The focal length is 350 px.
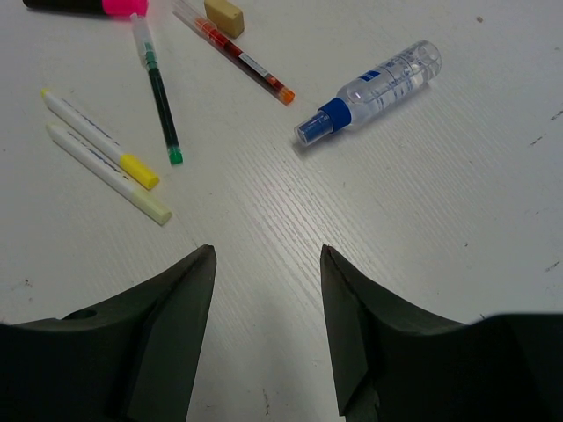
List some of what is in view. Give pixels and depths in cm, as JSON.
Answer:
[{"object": "blue-labelled tube", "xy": [375, 88], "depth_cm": 25.8}, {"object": "red pen", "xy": [237, 54], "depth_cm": 28.7}, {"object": "green pen", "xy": [157, 97], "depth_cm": 27.6}, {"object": "eraser", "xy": [223, 15], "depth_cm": 28.4}]

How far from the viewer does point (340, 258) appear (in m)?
0.13

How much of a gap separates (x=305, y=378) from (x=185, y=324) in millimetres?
149

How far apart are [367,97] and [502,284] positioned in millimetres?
170

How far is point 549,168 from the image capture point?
27.6 centimetres

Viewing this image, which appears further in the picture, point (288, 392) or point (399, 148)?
point (399, 148)

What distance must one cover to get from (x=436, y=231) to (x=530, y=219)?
0.08 meters

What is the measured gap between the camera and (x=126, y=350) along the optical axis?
0.07m

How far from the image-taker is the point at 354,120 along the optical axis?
264 mm

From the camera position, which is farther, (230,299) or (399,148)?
(399,148)

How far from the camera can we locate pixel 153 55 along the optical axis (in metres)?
0.29

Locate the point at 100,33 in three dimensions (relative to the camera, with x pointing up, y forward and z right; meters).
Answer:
(0.160, 0.299, -0.159)

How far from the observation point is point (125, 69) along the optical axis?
289 mm

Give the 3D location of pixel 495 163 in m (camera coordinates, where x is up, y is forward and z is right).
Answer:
(0.042, 0.276, 0.173)

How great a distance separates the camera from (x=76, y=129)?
271 millimetres

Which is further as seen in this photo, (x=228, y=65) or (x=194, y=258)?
(x=228, y=65)

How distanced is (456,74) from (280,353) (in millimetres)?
274

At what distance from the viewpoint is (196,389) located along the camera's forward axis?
0.733 feet
